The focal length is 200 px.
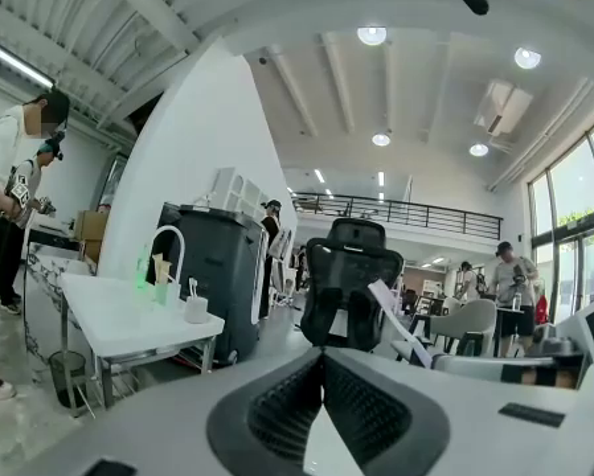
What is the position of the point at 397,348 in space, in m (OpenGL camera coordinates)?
(0.549, -0.616, -0.923)

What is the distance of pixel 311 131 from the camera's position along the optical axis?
686.9 cm

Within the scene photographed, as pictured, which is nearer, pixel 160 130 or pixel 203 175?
pixel 160 130

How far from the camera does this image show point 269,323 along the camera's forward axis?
2.416 metres

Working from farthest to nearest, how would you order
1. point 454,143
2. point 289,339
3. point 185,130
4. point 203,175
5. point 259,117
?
point 454,143 → point 259,117 → point 203,175 → point 289,339 → point 185,130

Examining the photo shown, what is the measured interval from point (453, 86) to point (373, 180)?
3.766 m

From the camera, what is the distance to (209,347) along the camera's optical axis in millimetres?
722

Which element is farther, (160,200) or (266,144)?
(266,144)

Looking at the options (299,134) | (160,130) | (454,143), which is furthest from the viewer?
(299,134)

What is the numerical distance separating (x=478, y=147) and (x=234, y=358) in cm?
657.5

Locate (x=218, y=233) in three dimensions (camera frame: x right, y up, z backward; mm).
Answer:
(-492, 32, -1238)

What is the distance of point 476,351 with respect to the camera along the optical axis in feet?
1.998

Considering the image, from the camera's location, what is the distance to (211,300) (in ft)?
3.777

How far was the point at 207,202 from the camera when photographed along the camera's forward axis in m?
1.257

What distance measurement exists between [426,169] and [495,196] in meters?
2.378

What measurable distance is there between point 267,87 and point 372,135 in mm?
3675

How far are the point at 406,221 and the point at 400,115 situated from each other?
3.291 m

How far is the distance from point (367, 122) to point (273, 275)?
6.133 m

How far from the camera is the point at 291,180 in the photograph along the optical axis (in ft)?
27.532

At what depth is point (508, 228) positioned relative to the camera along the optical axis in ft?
12.518

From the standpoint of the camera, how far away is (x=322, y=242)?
1.040m

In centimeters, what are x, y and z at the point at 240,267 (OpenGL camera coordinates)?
(-36.3, -18.6, -125.1)

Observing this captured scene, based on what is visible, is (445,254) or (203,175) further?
(445,254)
